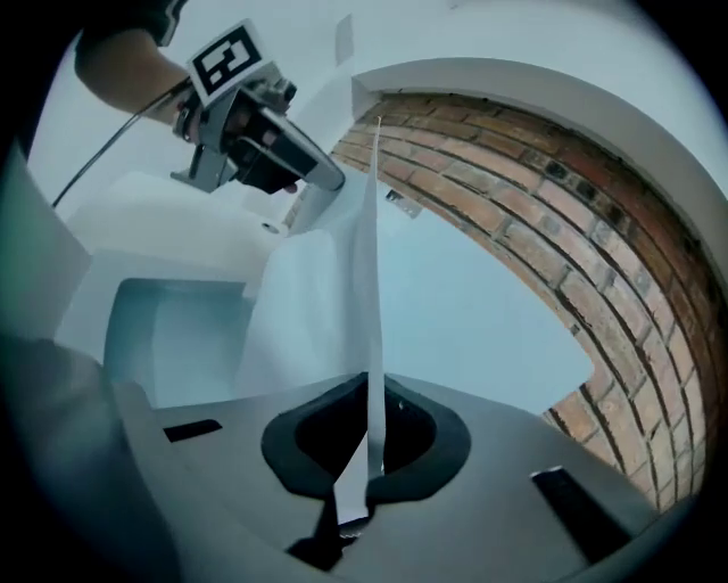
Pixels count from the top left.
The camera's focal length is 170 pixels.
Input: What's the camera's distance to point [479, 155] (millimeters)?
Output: 268 millimeters
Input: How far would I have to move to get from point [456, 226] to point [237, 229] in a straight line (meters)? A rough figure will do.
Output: 0.55 meters
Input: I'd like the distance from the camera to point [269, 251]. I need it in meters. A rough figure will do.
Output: 0.44 meters
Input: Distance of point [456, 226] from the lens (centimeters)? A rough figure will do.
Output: 28 centimeters
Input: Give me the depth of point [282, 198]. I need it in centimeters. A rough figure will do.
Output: 63 centimeters
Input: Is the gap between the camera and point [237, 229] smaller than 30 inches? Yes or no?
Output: Yes
